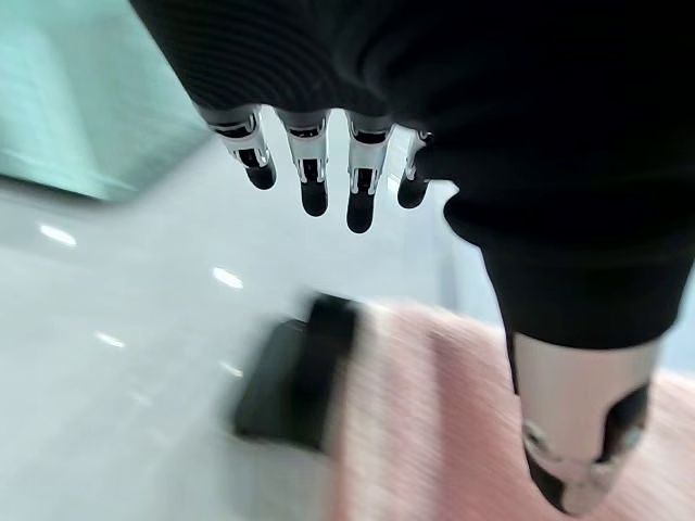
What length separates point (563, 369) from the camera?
0.072 metres

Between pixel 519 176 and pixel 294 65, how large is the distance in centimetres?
5.6

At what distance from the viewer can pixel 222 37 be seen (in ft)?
0.236

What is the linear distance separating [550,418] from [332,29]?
0.096m

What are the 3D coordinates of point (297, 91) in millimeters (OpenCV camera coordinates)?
(-15, -48, 87)

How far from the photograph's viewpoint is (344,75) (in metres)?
0.071

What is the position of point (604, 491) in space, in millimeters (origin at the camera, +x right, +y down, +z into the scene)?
(71, 60, 97)

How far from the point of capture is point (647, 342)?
0.062 m

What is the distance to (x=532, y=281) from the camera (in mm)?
63

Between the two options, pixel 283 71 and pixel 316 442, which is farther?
pixel 316 442

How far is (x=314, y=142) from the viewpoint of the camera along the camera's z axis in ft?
0.435

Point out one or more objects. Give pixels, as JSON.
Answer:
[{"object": "towel", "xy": [436, 424]}]

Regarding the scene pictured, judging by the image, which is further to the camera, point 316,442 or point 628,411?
point 316,442

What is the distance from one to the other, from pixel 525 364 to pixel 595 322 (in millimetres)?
22

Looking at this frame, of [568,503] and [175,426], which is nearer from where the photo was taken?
[568,503]

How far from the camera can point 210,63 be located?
0.262 ft

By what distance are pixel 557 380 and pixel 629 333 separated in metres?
0.019

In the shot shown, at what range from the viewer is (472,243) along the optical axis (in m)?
0.069
